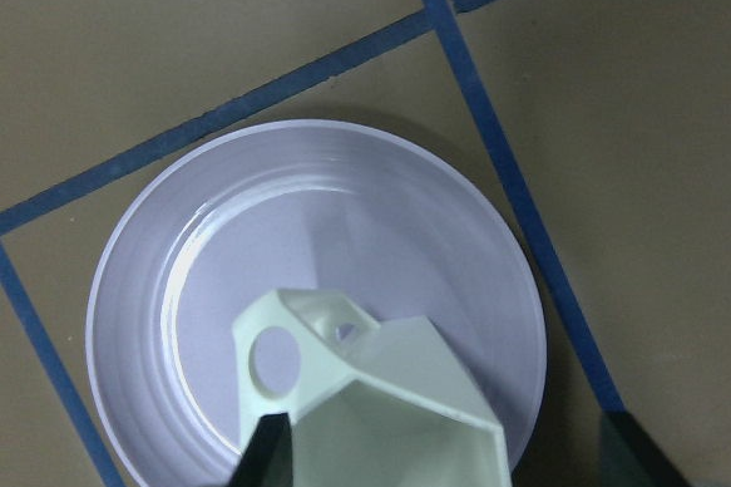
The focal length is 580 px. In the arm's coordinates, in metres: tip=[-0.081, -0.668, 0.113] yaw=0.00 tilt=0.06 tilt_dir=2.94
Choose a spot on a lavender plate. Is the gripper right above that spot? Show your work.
Lavender plate: at (375, 215)
Spot straight below the gripper: (446, 321)
Offset right in the image: about -0.032 m
Offset up in the image: about 0.049 m
Image right, in the arm's axes = (cos(yaw), sin(yaw)) = (cos(0.00), sin(0.00)) = (1.000, 0.000)
Image up, in the arm's axes = (-sin(yaw), cos(yaw)) = (0.000, 1.000)
Move = offset right * image right + offset up * image up = -0.032 * (1.000, 0.000) + 0.049 * (0.000, 1.000) = (-0.032, 0.049) m
New position = tip + move = (-0.081, -0.668) + (-0.032, 0.049) = (-0.113, -0.619) m
Distance to move = sqrt((-0.032)^2 + 0.049^2) = 0.059 m
Lined up (within 0.02 m)? 0.059 >= 0.02, so no
